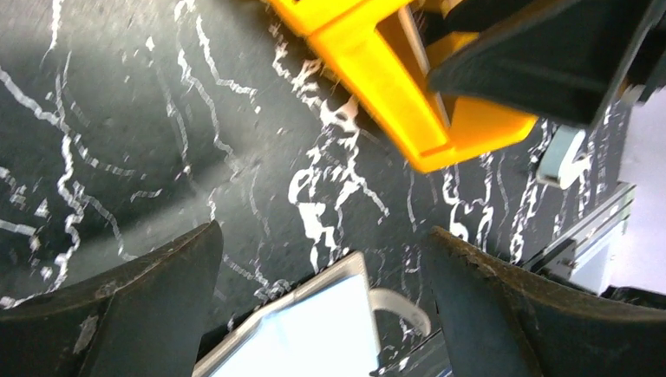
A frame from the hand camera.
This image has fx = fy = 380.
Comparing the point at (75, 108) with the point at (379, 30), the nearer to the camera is the point at (75, 108).
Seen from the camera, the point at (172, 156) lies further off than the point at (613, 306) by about 10.9 centimeters.
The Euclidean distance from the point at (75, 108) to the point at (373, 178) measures 17.7 centimeters.
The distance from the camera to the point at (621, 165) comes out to 60.9 centimeters.
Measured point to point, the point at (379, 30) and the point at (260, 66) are 6.4 centimeters apart.
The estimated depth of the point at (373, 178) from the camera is 26.3 centimeters.
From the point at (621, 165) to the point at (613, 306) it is 68.3 centimeters.
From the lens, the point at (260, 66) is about 19.3 centimeters away.
